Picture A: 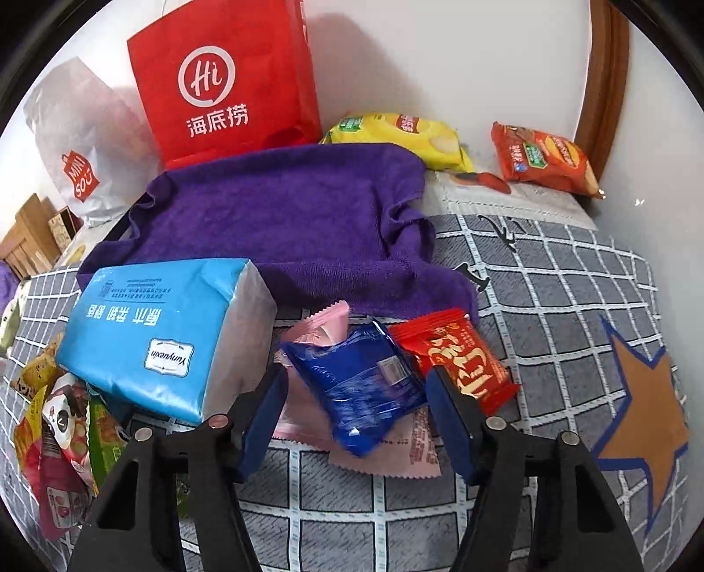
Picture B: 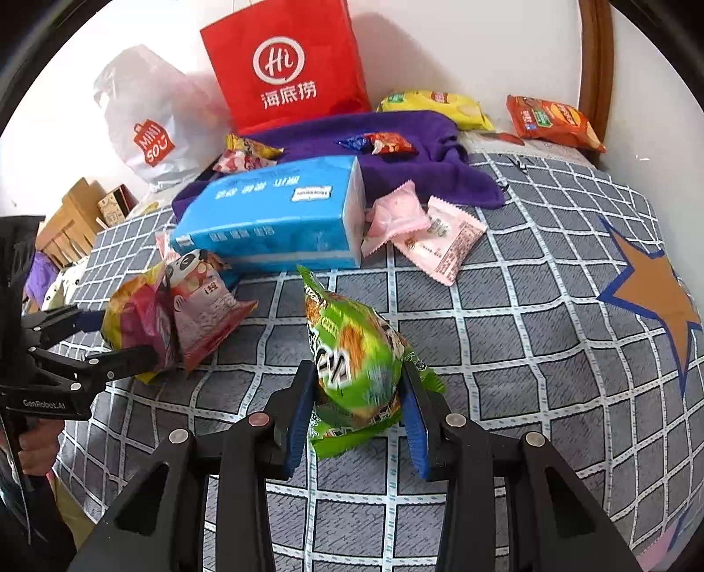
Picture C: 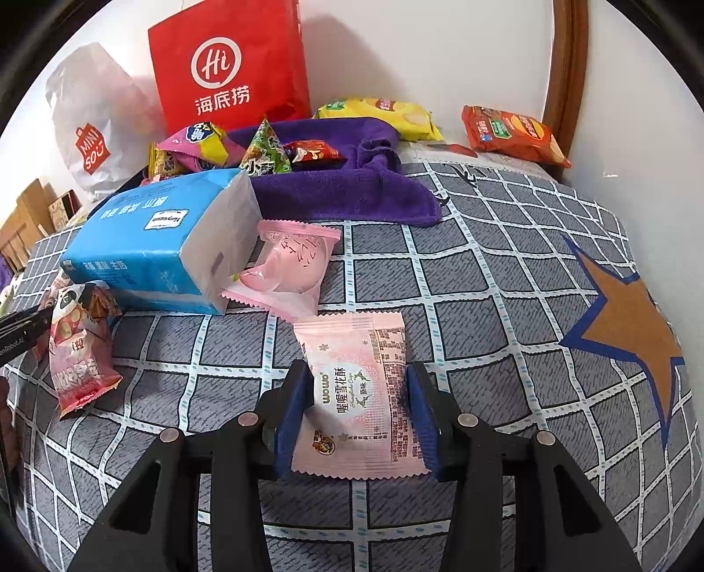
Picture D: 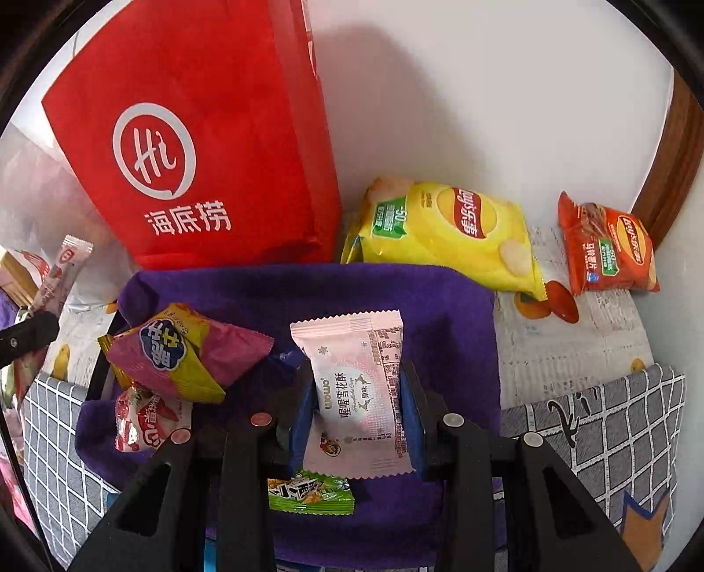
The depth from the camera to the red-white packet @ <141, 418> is 14.2 centimetres.
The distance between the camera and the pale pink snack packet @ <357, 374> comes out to 10.4 centimetres.
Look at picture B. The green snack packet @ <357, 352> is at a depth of 9.6 centimetres.
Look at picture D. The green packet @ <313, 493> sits 13.0 centimetres from the camera.
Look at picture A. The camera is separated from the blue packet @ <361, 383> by 11.1 centimetres.
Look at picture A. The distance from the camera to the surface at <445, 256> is 20.1 centimetres.
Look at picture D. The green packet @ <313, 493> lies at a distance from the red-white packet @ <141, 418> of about 14.1 centimetres.
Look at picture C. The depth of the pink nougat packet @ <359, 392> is 10.1 centimetres.
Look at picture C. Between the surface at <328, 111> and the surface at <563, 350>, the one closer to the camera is the surface at <563, 350>.
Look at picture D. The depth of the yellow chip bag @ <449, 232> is 21.4 centimetres.
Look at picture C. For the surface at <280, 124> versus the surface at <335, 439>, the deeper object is the surface at <280, 124>.
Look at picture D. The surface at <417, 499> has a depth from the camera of 13.3 centimetres.
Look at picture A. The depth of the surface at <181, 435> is 6.5 centimetres.
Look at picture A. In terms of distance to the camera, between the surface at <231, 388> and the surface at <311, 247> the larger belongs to the surface at <311, 247>.
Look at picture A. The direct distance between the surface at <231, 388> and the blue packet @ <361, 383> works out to 5.9 centimetres.
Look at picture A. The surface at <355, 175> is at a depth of 27.0 centimetres.
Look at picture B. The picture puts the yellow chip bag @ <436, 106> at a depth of 32.8 centimetres.
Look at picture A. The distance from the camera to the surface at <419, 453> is 11.3 centimetres.
